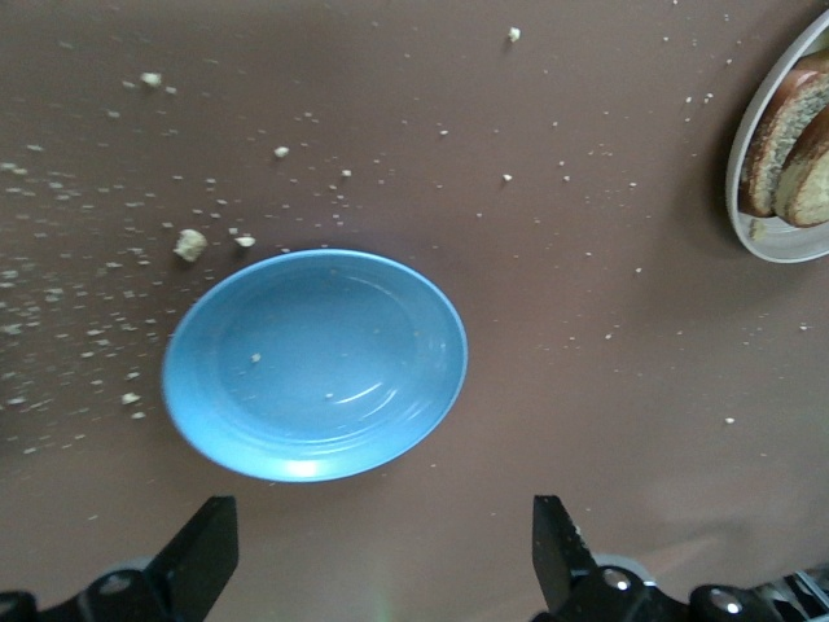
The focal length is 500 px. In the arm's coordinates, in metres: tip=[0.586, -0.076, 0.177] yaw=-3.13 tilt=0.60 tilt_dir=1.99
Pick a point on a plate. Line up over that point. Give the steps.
Plate: pixel (317, 363)
Spot straight below the gripper: (324, 260)
Error right in the picture ~ -0.015 m
Error up in the picture ~ -0.086 m
Picture right, in the arm's axes = (cos(yaw), sin(yaw)) = (cos(-3.13), sin(-3.13)) = (-1.000, -0.012)
Picture up, in the arm's axes = (-sin(yaw), cos(yaw)) = (0.012, -1.000)
Move = error right * picture right + error up * picture up = -0.015 * (-1.000, -0.012) + (-0.086) * (0.012, -1.000) = (0.014, 0.086) m
Target = tip + move = (0.586, -0.076) + (0.014, 0.086) = (0.600, 0.010) m
Length of the move = sqrt(0.014**2 + 0.086**2) = 0.087 m
Lined up already (within 0.02 m)? 0.087 >= 0.02, so no
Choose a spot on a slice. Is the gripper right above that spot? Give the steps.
Slice: pixel (801, 201)
Spot straight below the gripper: (324, 260)
Error right in the picture ~ 0.316 m
Error up in the picture ~ 0.006 m
Picture right, in the arm's axes = (cos(yaw), sin(yaw)) = (cos(-3.13), sin(-3.13)) = (-1.000, -0.012)
Picture up, in the arm's axes = (-sin(yaw), cos(yaw)) = (0.012, -1.000)
Move = error right * picture right + error up * picture up = 0.316 * (-1.000, -0.012) + 0.006 * (0.012, -1.000) = (-0.316, -0.010) m
Target = tip + move = (0.586, -0.076) + (-0.316, -0.010) = (0.270, -0.086) m
Length of the move = sqrt((-0.316)**2 + (-0.010)**2) = 0.316 m
Lined up (within 0.02 m)? 0.316 >= 0.02, so no
